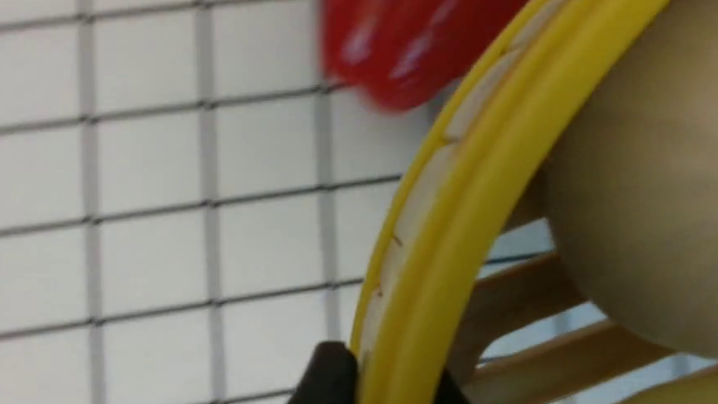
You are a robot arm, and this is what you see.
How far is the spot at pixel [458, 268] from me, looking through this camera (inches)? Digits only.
3

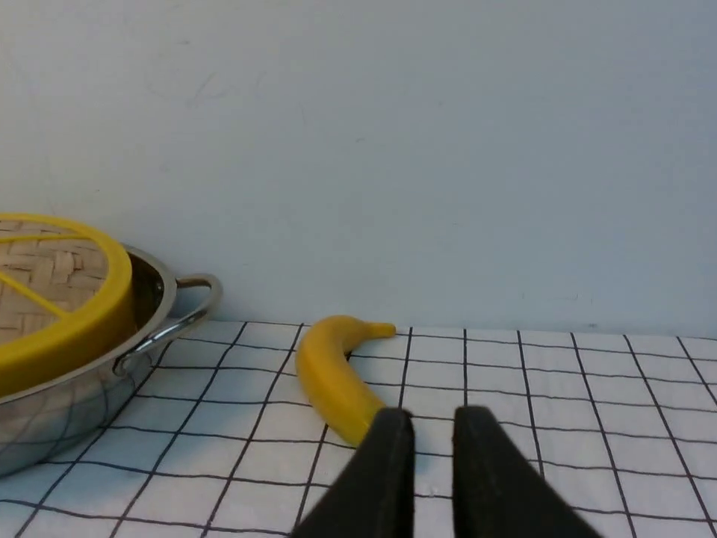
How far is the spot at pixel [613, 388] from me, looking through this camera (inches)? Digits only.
20

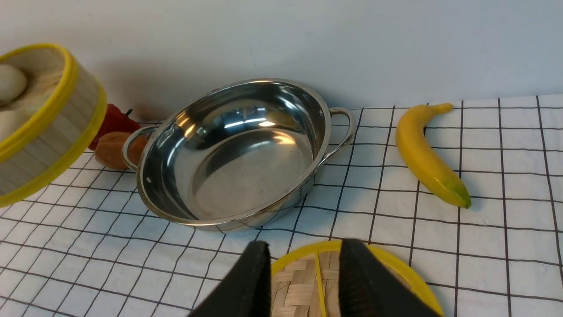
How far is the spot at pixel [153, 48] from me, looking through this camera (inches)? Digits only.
25

